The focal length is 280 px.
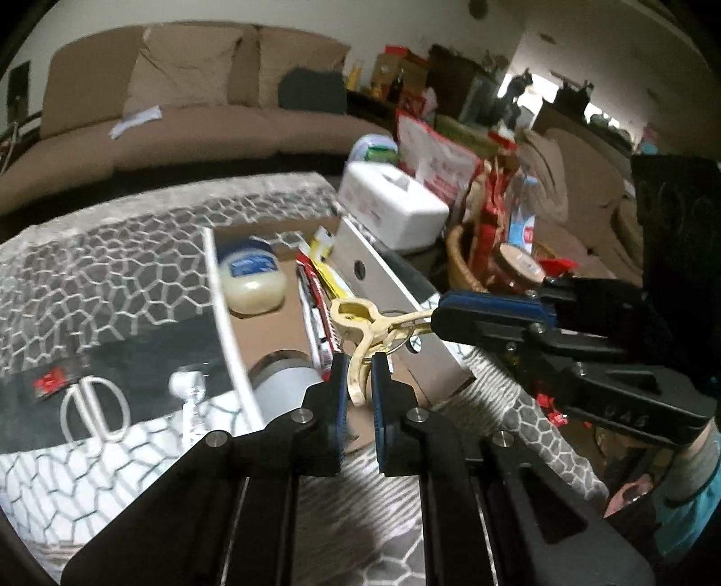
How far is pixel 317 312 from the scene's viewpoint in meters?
0.281

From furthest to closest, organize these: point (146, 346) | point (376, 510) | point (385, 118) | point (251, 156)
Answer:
point (385, 118), point (251, 156), point (146, 346), point (376, 510)

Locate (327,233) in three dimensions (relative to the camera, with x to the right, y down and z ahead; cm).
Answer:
(-4.1, -7.5, 35.5)

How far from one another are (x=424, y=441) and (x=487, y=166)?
0.401 metres

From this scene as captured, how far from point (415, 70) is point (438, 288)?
2.034 metres

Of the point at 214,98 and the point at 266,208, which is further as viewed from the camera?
the point at 214,98

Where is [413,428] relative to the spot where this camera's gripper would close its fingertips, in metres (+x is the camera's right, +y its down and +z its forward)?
(0.016, 0.005, -0.058)

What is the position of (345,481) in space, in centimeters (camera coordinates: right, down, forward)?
(-1.1, 15.5, 18.7)

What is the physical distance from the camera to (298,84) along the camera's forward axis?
1.134m

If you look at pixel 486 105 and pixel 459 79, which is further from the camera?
pixel 486 105

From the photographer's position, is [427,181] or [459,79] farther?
[459,79]

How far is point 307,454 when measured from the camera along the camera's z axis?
68 mm

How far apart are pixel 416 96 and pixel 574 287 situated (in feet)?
7.065

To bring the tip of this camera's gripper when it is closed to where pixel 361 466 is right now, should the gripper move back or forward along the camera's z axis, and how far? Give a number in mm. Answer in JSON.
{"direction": "forward", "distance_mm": 70}

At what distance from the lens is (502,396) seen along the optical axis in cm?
29.2

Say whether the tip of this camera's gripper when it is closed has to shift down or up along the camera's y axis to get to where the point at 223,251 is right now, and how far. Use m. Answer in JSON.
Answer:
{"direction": "up", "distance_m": 0.077}

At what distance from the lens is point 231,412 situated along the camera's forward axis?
0.201 metres

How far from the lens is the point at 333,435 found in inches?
2.93

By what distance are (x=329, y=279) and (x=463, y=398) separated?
0.680 ft

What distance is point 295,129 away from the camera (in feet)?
3.159

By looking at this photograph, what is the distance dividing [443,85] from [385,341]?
2.561m

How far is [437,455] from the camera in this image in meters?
0.062

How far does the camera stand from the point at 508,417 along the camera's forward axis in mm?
271

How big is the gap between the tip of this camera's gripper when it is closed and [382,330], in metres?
0.021

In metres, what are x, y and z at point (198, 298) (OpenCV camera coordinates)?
(-0.178, 0.008, 0.272)

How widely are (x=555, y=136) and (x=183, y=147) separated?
1818 millimetres

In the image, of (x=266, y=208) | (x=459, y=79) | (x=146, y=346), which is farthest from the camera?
(x=459, y=79)
